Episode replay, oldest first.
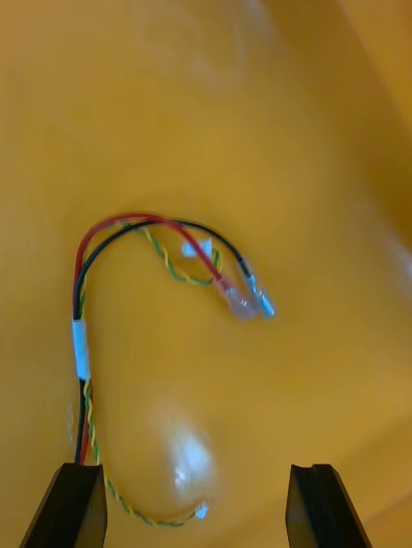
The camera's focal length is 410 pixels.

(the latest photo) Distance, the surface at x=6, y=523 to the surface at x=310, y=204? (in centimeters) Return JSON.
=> {"value_cm": 18.1}
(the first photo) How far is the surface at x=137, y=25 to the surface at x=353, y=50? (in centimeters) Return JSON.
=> {"value_cm": 6.5}
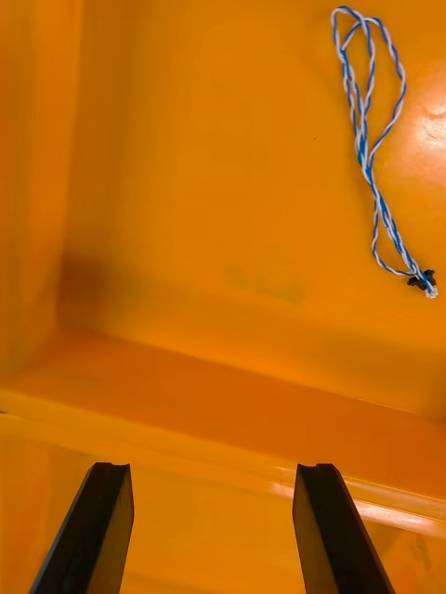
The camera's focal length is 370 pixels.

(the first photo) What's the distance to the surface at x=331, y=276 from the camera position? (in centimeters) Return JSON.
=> {"value_cm": 15.0}
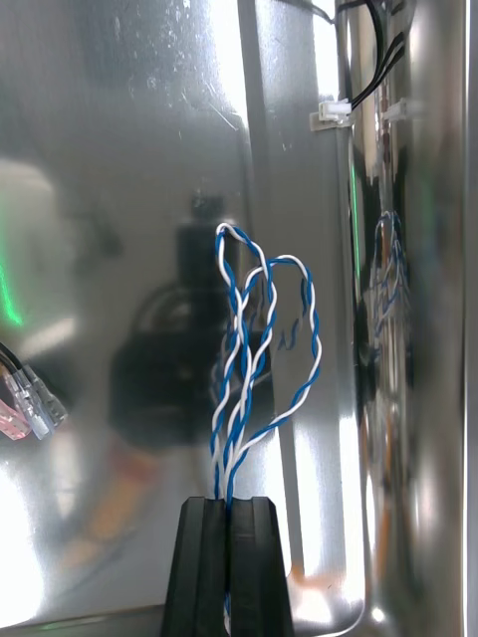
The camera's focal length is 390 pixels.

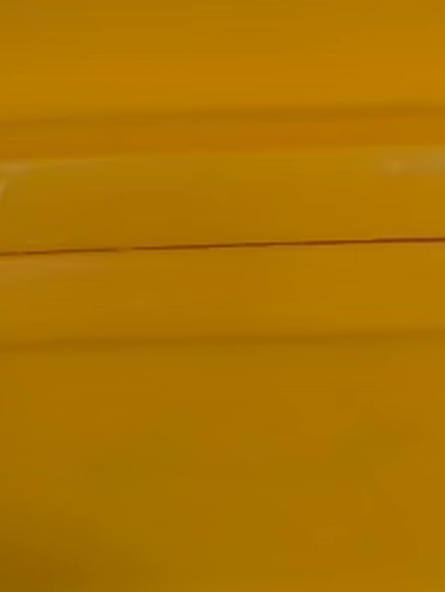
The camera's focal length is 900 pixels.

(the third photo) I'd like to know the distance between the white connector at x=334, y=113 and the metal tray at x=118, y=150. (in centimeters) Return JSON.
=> {"value_cm": 6.4}
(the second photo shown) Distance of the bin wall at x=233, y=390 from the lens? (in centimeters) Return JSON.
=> {"value_cm": 23.6}
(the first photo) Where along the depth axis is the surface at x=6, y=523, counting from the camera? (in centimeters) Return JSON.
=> {"value_cm": 17.2}
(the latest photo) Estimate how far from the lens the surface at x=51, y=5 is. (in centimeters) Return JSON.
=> {"value_cm": 20.4}
